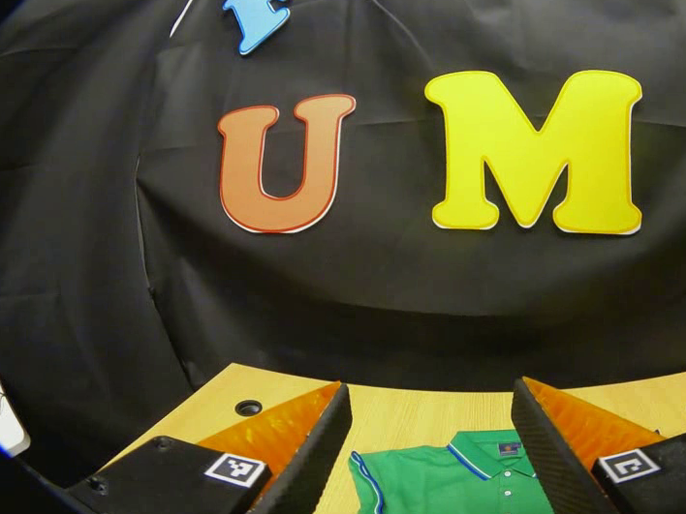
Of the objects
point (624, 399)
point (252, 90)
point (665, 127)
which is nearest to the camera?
point (665, 127)

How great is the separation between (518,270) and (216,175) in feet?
1.769

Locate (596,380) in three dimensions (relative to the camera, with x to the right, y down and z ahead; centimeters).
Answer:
(42.3, 26.7, 36.6)

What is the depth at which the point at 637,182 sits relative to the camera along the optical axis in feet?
0.819

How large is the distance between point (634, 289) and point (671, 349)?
20.1 cm

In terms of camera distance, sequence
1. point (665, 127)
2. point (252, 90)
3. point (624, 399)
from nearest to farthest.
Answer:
point (665, 127) → point (624, 399) → point (252, 90)

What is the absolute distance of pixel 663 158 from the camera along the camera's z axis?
8.50 inches

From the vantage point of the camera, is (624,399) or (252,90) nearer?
(624,399)

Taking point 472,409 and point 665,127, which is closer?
point 665,127

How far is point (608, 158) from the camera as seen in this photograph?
0.262m

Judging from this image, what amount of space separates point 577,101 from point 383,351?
0.542 m

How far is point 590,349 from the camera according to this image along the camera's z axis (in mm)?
356

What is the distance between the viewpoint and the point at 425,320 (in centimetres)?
45.9

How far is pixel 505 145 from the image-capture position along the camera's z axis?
0.331 metres

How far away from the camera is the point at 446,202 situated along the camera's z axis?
0.394 metres

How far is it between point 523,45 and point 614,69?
0.136 metres

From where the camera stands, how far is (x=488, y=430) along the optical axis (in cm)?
33.5

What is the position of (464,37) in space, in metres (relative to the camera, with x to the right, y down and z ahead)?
(0.141, -0.353, 0.302)

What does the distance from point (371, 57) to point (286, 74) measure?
0.515 feet

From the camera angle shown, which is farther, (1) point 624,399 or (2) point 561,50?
(1) point 624,399

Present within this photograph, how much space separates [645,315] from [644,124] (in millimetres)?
337

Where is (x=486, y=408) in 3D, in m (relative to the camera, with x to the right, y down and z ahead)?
(0.201, 0.271, 0.384)

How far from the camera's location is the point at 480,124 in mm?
338
